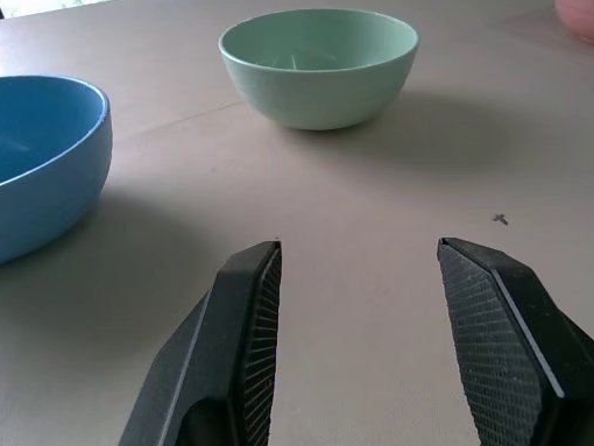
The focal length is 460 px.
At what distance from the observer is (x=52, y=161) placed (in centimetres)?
20.2

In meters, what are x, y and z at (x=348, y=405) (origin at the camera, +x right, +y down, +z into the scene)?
(0.020, 0.069, 0.173)

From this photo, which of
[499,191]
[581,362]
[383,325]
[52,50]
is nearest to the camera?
[581,362]

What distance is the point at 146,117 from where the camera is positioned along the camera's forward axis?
36.2 centimetres

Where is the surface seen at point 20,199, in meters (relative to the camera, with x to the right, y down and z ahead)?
(-0.120, -0.010, 0.204)

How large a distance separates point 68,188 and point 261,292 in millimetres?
178

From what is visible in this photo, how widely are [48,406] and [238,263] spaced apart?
0.484 feet

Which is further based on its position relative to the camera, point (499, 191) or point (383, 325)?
point (499, 191)

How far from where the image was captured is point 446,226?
242 mm

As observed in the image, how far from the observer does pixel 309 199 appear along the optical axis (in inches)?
10.57

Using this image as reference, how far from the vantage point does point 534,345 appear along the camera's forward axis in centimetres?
6.2

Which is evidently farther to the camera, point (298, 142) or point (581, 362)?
point (298, 142)

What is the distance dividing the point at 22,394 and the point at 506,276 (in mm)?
195

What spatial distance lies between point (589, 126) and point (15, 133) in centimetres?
38.4

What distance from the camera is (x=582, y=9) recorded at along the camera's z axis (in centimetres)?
39.9

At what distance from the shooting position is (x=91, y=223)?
0.265m

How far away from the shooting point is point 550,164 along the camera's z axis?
11.04 inches

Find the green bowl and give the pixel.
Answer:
[319,64]
